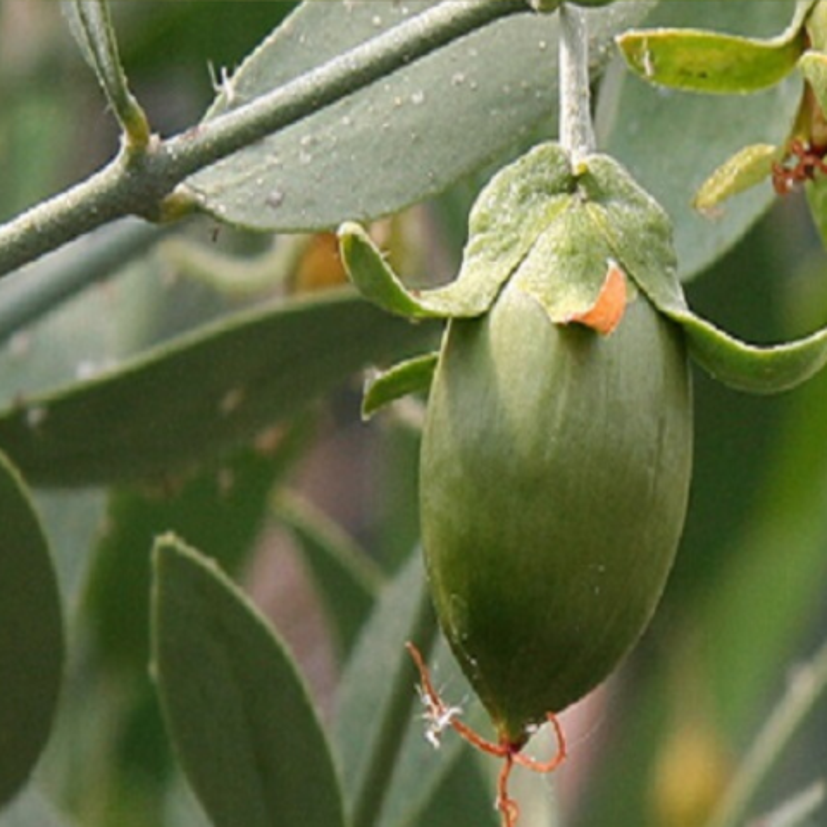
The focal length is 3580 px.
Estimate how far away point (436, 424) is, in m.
0.134
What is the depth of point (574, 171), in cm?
13.9
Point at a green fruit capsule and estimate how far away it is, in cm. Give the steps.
Position in the image: (552, 497)
Opposite edges: (521, 745), (583, 238)
Apparent span = sqrt((583 - 521)**2 + (745 - 238)**2) = 511 px
Physical span ~ 1.9 cm
Distance = focal length * physical span / apparent span = 3580 * 1.9 / 511 = 13.3 cm
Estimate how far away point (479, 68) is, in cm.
15.4
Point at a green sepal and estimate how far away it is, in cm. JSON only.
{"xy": [485, 247], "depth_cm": 13.7}
